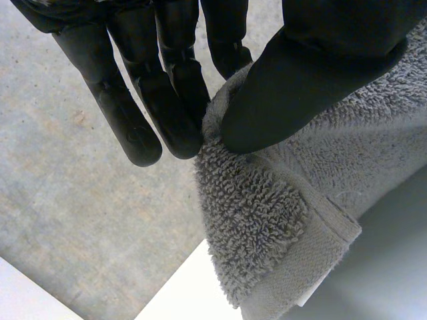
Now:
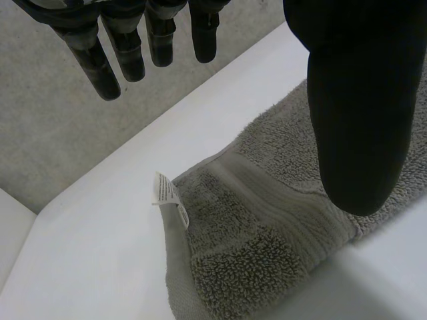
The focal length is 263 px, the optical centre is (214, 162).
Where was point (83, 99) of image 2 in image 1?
[152, 214]
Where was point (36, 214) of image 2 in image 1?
out of view
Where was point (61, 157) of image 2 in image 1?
[136, 274]
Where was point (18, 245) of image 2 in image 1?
out of view
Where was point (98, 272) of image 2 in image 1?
out of view
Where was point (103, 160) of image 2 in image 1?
[176, 271]
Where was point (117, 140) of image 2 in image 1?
[187, 247]
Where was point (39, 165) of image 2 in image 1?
[117, 287]
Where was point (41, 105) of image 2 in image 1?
[116, 227]
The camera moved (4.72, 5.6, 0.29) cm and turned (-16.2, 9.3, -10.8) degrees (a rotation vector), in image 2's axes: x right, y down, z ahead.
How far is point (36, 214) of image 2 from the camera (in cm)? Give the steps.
In image 1: out of view, so can't triangulate
Depth ~ 62.6 cm
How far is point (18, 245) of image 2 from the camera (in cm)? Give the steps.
In image 1: out of view, so can't triangulate
Depth ~ 50.4 cm
